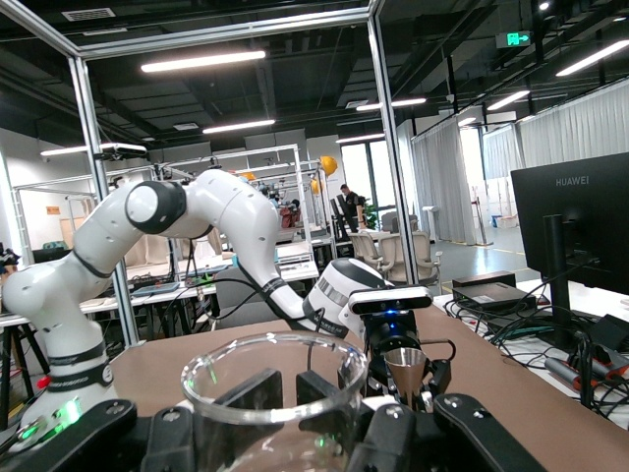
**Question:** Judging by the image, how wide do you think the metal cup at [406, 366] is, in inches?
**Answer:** 1.6 in

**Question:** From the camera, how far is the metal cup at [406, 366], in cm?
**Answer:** 46.0 cm

